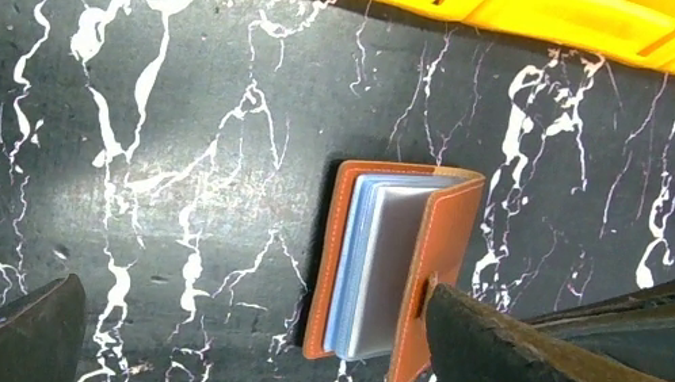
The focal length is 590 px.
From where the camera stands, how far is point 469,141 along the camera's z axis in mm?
316

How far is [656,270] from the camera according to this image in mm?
417

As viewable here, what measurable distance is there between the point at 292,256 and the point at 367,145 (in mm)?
65

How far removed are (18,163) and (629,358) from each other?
0.239 meters

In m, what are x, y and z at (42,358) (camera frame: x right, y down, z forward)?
(-0.061, 0.035, 0.113)

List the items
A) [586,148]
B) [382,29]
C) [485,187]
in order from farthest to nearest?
[586,148] → [485,187] → [382,29]

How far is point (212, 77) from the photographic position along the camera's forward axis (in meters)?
0.245

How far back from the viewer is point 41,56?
0.698 ft

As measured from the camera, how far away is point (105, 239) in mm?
243

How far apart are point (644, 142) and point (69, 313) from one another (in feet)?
1.145

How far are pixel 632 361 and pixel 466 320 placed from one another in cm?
12.5

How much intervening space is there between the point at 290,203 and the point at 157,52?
9.2 cm

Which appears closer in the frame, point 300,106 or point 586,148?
point 300,106

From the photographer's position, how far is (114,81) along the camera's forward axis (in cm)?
22.8

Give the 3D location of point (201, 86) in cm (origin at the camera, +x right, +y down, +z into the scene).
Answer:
(-5.8, -4.4, 24.4)

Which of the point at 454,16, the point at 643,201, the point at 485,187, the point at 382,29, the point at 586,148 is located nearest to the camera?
the point at 454,16

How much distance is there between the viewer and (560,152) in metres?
0.346

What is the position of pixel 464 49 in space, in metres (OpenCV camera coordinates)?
(0.060, -0.068, 0.298)

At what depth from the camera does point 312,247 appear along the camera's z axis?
291mm

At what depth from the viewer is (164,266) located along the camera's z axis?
25.8 centimetres

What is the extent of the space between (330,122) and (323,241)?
2.34 inches

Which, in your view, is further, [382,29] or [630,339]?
[382,29]
